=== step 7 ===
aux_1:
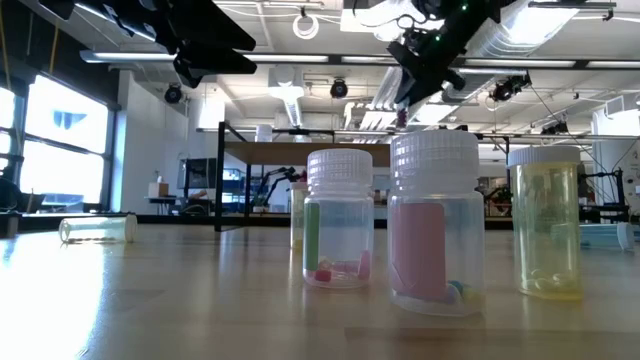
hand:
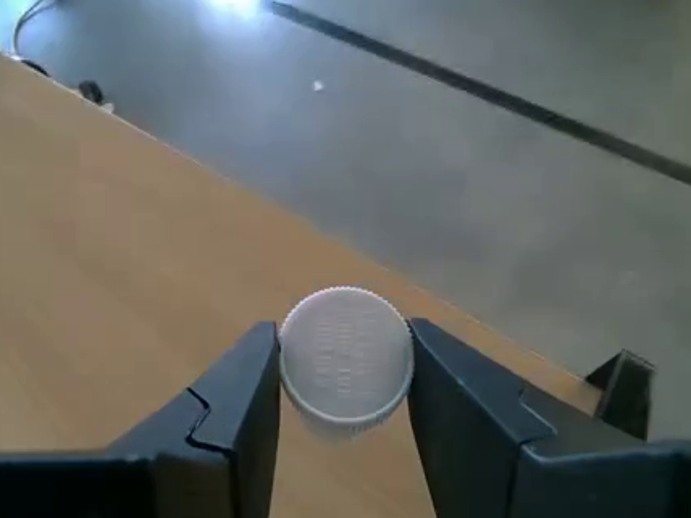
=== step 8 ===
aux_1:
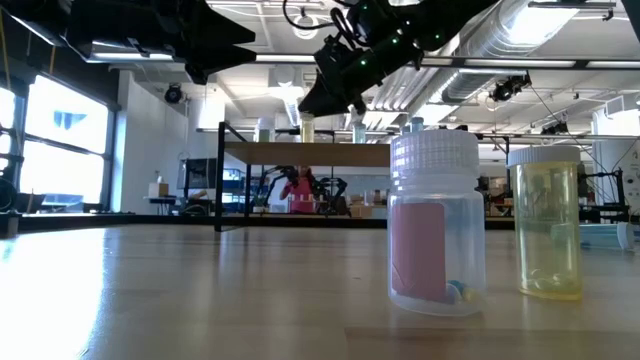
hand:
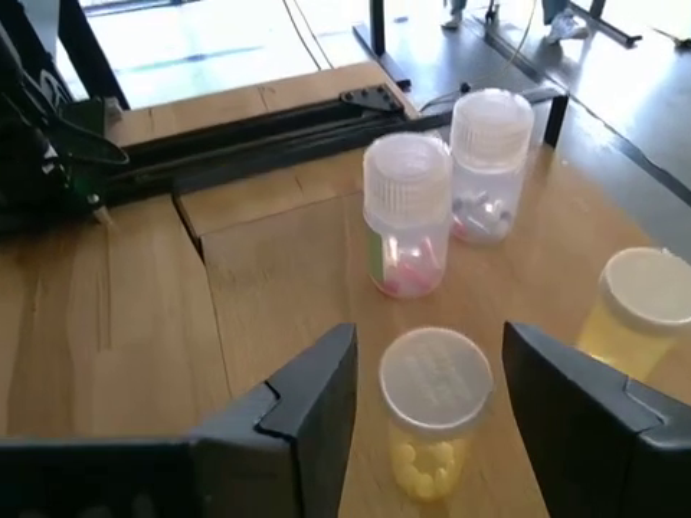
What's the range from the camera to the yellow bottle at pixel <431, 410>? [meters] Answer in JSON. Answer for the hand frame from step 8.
{"value_m": 0.10}

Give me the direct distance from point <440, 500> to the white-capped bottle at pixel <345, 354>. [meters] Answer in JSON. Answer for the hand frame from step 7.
{"value_m": 0.03}

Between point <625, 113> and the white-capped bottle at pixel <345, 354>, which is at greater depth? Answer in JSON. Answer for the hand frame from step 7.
{"value": "point <625, 113>"}

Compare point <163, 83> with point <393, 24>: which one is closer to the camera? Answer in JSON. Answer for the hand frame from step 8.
{"value": "point <163, 83>"}

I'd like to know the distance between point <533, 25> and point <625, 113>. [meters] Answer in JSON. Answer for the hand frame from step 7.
{"value_m": 0.51}

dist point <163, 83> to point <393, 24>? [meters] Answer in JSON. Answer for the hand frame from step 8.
{"value_m": 1.40}

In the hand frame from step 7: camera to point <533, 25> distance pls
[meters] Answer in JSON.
{"value_m": 2.02}

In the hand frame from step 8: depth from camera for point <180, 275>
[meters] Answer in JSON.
{"value_m": 0.42}

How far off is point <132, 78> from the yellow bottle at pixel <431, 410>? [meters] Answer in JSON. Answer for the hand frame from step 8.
{"value_m": 2.88}

